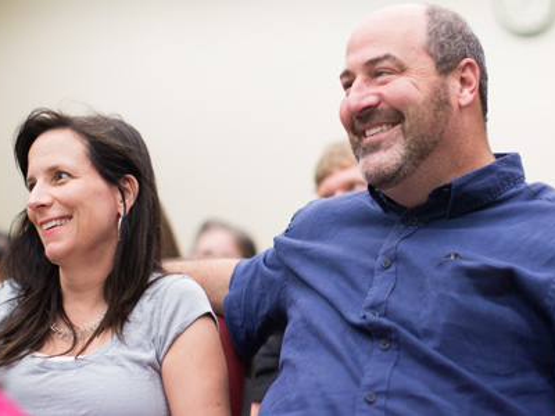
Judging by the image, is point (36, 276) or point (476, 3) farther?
point (476, 3)

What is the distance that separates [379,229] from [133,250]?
470 millimetres

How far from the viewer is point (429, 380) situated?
141 centimetres

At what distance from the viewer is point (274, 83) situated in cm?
499

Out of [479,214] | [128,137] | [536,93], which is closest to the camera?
[479,214]

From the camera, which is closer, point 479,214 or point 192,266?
point 479,214

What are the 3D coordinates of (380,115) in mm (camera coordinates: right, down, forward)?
(181, -162, 1631)

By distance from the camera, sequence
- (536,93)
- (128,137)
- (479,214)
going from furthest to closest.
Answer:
(536,93) → (128,137) → (479,214)

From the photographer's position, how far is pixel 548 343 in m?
1.40

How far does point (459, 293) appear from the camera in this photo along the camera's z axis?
1443 millimetres

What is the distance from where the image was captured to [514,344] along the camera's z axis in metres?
1.40

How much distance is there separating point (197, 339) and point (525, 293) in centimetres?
57

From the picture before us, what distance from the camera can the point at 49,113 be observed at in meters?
1.79

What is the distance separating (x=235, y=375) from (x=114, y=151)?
0.47m

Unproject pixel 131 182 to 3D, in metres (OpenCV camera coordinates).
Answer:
(-0.28, -0.05, 1.81)

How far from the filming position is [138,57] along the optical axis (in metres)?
5.05

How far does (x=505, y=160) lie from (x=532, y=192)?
0.07 meters

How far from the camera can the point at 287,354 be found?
159 centimetres

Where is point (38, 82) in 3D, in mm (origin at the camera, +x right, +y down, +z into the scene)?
(-1279, -673, 5092)

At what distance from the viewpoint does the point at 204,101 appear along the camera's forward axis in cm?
503

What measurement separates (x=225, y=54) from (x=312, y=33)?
1.57 ft

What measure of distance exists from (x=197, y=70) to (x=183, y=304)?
3.49 metres

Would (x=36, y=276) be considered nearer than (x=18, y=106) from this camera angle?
Yes
